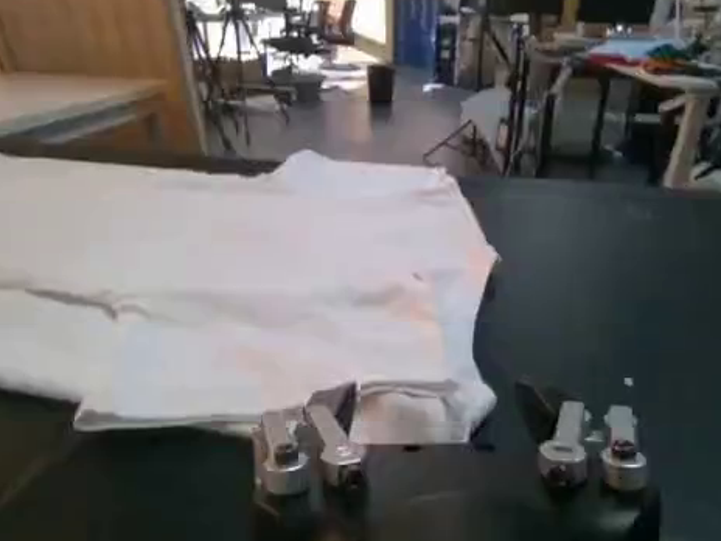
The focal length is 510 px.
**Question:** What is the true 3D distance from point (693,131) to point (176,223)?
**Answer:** 1.493 metres

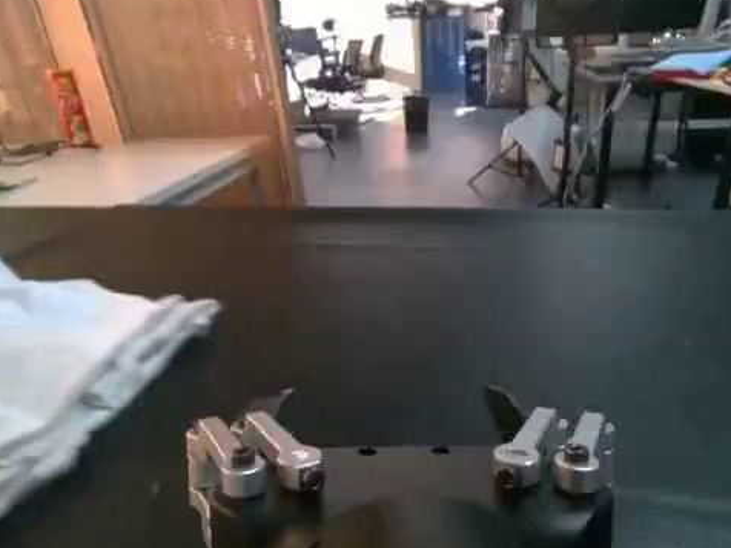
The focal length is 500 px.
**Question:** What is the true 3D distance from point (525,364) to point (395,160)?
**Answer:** 4.218 metres

